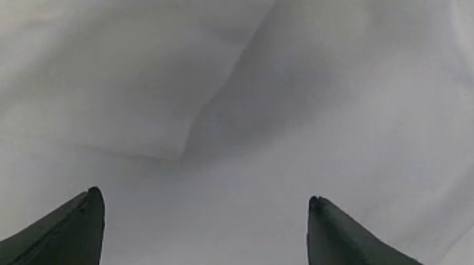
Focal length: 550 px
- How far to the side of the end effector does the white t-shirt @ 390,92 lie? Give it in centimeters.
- right: 7.5 cm
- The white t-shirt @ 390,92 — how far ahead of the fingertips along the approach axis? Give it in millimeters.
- approximately 85 mm
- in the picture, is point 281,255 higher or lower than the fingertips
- lower
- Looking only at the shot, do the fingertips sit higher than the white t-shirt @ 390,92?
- no
